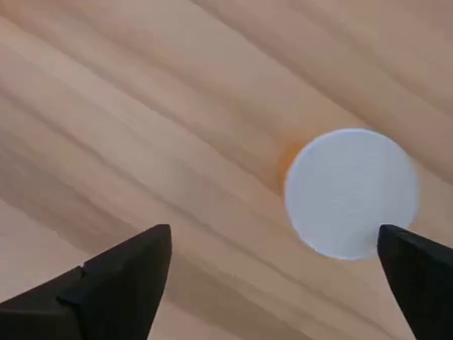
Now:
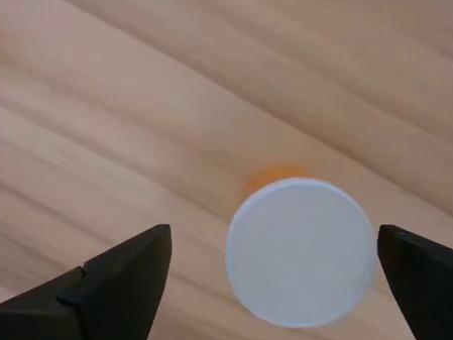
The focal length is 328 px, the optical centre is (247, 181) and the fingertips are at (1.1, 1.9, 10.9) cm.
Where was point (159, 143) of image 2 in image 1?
[206, 102]
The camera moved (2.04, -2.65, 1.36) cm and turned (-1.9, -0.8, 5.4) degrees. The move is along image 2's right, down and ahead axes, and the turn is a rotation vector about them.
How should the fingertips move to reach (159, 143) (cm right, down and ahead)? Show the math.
Same point in image 1: (206, 102)
Lens distortion: small
Corrected for the turn = (206, 102) rotated by (1.9, 0.8, -5.4) degrees = (203, 95)
Shift in y = 95 - 143 = -48 px
Pixels from centre = 95 - 181 = -86 px
Depth = (focal length · move down - pixels from centre · move ahead) / shift = (328 · (-2.65) - (-86) · 1.36) / (-48) = (-869.2 - (-116.96)) / (-48) = -752.24 / (-48) = 15.7 cm
Right of the camera = (x - centre x) · depth / focal length = (159 - 247) · 15.7 / 328 = -4.2 cm
Down from the camera = (y - centre y) · depth / focal length = (143 - 181) · 15.7 / 328 = -1.8 cm
From the fingertips = (right, down, depth) - fingertips = (-4.2, -1.8, 15.7) - (1.1, 1.9, 10.9) = (-5.3, -3.7, 4.8) cm
Between the fingers? no
